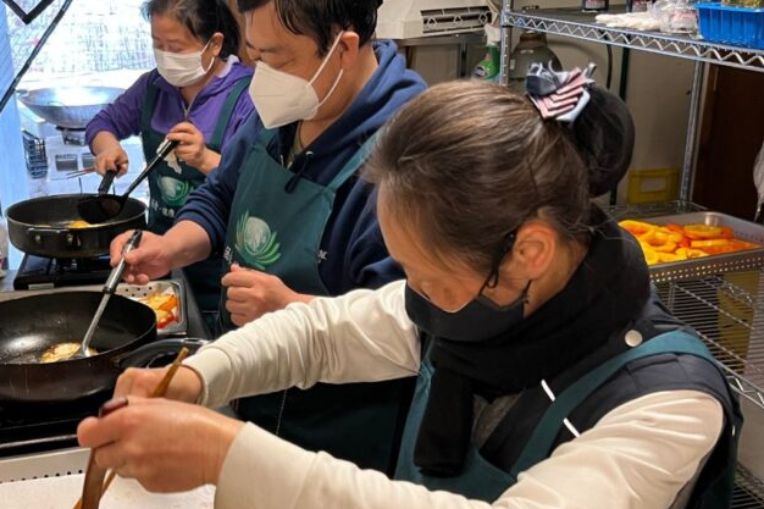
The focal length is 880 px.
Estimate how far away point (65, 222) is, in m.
2.189
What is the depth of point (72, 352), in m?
1.762
